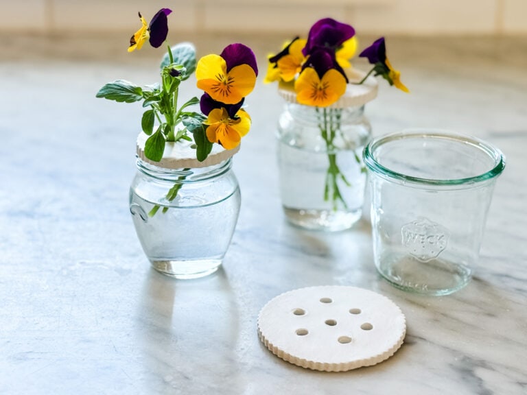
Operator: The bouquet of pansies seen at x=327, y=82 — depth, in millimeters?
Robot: Maybe 899 mm.
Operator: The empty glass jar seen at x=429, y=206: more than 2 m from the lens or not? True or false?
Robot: false
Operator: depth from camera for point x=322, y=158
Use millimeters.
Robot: The depth is 959 mm.
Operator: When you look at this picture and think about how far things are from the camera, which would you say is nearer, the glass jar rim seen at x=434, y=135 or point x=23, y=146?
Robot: The glass jar rim seen at x=434, y=135, it seems.
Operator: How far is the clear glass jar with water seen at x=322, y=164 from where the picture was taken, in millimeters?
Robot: The camera is 961 mm from the clear glass jar with water seen at x=322, y=164.
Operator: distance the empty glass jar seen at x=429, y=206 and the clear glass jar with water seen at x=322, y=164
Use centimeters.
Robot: approx 11.1 cm
